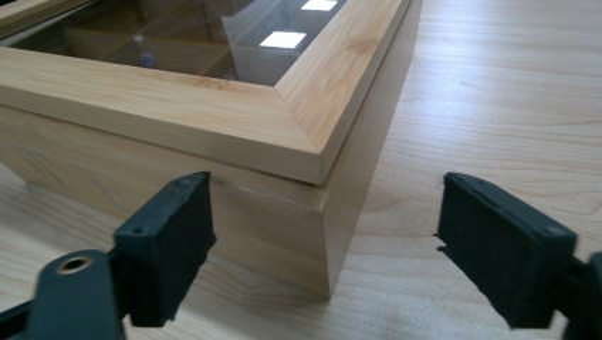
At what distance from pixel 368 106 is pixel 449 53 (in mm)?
217

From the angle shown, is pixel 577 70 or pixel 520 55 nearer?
pixel 577 70

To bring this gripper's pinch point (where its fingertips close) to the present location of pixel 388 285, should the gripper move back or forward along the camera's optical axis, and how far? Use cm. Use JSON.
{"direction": "forward", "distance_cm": 3.4}

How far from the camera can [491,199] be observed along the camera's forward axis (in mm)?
77

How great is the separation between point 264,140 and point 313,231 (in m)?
0.044

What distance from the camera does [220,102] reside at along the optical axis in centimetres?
7.8

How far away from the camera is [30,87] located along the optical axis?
9.6 cm

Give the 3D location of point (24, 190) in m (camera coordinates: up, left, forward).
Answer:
(-0.015, 0.194, 0.216)

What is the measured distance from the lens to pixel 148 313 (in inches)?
2.32

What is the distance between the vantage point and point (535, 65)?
24.6cm

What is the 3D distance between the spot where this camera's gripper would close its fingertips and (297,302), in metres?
0.066

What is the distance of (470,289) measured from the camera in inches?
5.55

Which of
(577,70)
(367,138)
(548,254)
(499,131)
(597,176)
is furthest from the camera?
(577,70)

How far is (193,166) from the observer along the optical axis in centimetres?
8.8

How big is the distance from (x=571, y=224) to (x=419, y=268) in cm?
8.3

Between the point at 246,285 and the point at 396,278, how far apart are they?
0.241 feet

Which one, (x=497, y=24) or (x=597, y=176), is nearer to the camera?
(x=597, y=176)

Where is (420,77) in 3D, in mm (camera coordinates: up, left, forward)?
(76, -99, 253)

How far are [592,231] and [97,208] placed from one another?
0.908 feet

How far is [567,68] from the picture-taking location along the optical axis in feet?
0.784

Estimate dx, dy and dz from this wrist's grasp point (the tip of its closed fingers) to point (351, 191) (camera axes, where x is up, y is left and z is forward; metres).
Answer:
(-0.002, -0.010, 0.003)

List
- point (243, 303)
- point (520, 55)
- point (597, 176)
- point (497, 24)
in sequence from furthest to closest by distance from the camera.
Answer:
1. point (497, 24)
2. point (520, 55)
3. point (597, 176)
4. point (243, 303)

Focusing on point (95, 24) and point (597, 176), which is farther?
point (95, 24)

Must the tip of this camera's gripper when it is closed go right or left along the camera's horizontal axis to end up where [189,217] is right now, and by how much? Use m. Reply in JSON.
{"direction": "left", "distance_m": 0.034}

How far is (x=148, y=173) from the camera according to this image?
10.6 centimetres

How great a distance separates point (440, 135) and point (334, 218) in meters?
0.145

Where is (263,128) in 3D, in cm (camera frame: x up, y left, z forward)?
(0.9, 0.8, 7.0)
